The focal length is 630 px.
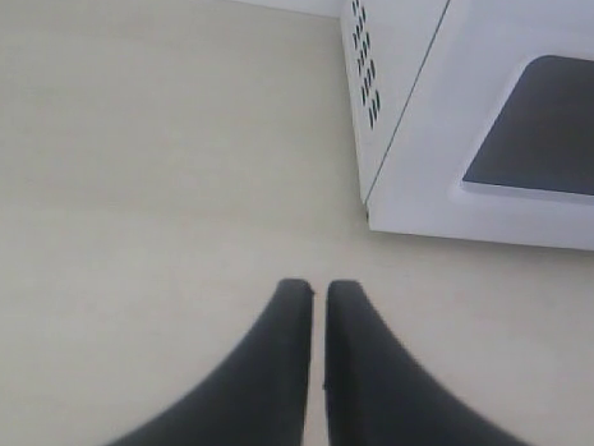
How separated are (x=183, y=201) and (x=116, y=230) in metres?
0.055

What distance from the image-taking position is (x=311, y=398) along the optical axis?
10.9cm

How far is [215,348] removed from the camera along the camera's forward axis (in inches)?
16.93

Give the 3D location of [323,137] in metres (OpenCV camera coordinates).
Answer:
(0.025, -0.079, 0.573)

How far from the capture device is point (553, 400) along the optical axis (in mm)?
448

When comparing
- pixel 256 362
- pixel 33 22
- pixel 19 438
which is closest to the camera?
pixel 256 362

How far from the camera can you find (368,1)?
21.61 inches

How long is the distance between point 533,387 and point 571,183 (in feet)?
0.497

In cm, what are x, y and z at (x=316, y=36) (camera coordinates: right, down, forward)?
(2.0, -20.1, 66.6)

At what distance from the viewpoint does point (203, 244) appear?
47.9 cm

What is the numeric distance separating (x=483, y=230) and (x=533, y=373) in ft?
0.364

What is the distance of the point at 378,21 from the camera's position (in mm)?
508

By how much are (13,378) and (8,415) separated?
2.3 cm

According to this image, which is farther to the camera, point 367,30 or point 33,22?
point 33,22

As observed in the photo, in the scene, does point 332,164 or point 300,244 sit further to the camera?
point 332,164

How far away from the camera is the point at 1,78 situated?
1.801 feet

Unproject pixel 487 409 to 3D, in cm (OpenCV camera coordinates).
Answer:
(13.0, 12.7, 43.5)

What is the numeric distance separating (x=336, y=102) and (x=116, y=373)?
325mm

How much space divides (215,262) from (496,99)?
23.0 cm

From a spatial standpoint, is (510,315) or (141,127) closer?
(510,315)

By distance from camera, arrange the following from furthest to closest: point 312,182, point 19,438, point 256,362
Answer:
point 312,182, point 19,438, point 256,362

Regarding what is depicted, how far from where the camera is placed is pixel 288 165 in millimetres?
543

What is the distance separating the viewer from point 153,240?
47.3cm
